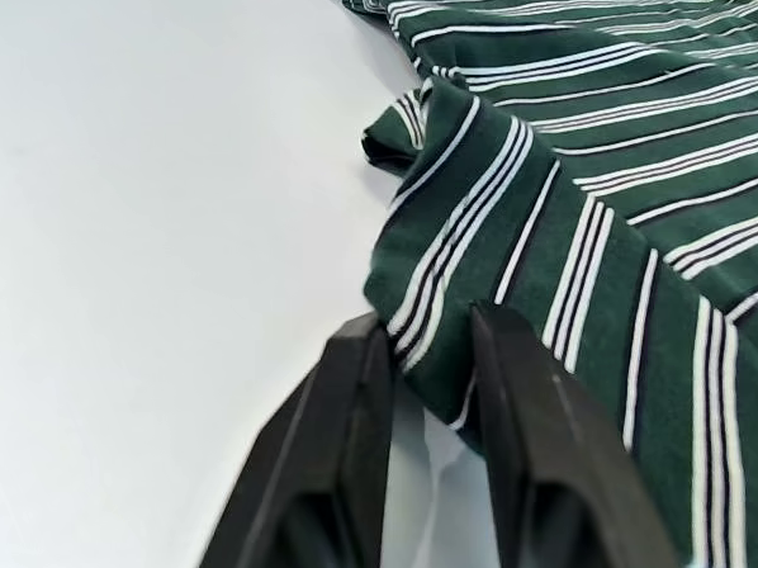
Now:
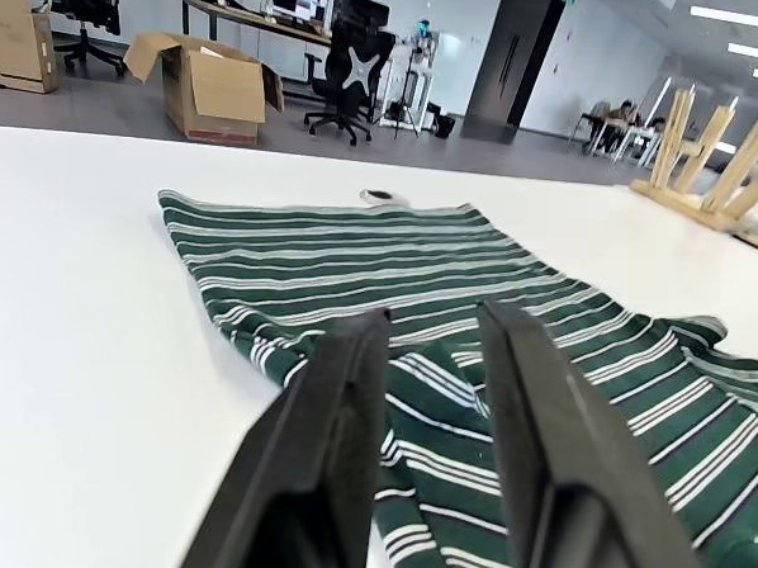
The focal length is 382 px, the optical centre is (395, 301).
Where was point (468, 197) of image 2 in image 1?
out of view
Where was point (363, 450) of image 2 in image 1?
on the gripper
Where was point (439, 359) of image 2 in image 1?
moved
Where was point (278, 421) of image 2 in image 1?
on the gripper
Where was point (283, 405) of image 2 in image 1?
on the gripper
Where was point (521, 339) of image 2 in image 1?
on the gripper
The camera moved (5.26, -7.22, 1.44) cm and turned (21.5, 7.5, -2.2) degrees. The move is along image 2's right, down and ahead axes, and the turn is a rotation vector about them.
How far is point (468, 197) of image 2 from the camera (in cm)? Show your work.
Same point in image 1: out of view, so can't triangulate
Depth ≈ 58.3 cm
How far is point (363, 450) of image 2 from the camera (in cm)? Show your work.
Same point in image 1: it moves with the camera, so can't triangulate
Depth ≈ 6.8 cm
